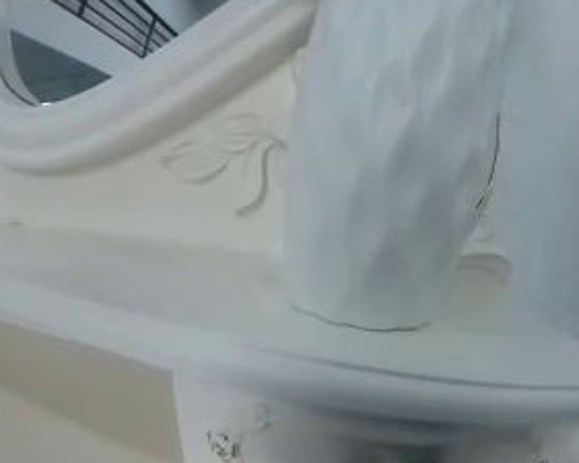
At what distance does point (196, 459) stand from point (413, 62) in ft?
0.523

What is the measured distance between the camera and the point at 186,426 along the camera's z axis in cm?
10.4

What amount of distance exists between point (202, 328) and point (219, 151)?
0.151 metres

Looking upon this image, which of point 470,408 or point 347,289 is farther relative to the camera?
point 347,289

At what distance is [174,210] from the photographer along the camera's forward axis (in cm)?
22.5

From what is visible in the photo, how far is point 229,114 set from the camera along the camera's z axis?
8.47 inches

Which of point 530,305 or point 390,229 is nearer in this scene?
point 390,229

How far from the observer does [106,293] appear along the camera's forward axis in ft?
0.366

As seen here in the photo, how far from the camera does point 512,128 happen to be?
210 millimetres

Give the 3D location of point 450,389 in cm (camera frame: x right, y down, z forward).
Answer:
(4.2, 4.2, 6.8)

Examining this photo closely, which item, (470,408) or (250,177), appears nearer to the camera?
(470,408)

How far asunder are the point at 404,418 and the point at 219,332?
6.2 cm

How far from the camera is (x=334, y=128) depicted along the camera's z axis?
9.2 cm

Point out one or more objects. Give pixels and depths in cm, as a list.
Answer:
- raised shelf (108, 307): 9.9 cm
- white dimpled vase (398, 105): 8.3 cm

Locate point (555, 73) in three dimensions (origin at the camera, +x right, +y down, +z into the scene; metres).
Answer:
(0.204, -0.152, 0.200)

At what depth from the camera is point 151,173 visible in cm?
22.8

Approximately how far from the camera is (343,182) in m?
0.092
